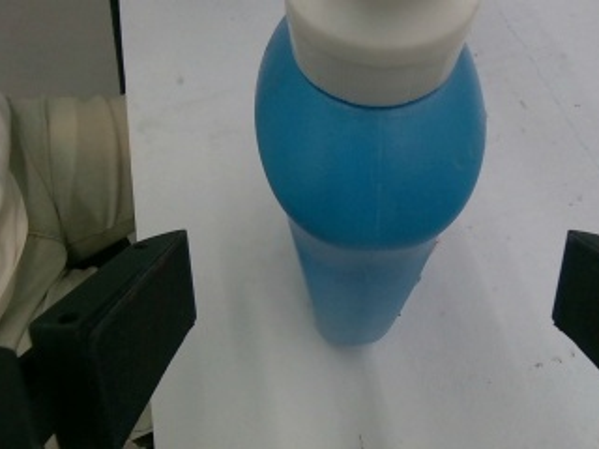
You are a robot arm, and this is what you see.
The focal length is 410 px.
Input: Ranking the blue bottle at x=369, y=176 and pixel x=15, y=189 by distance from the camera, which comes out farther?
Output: I think pixel x=15, y=189.
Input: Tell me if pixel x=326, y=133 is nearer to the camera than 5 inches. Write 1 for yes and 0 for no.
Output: 1
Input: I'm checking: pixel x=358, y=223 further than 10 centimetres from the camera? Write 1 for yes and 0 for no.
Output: 0
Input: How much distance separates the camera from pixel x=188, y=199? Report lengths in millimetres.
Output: Maybe 269 millimetres.
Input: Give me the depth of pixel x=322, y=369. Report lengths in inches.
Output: I'd estimate 8.7 inches.
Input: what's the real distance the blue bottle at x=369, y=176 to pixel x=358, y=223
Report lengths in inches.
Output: About 0.4 inches apart.
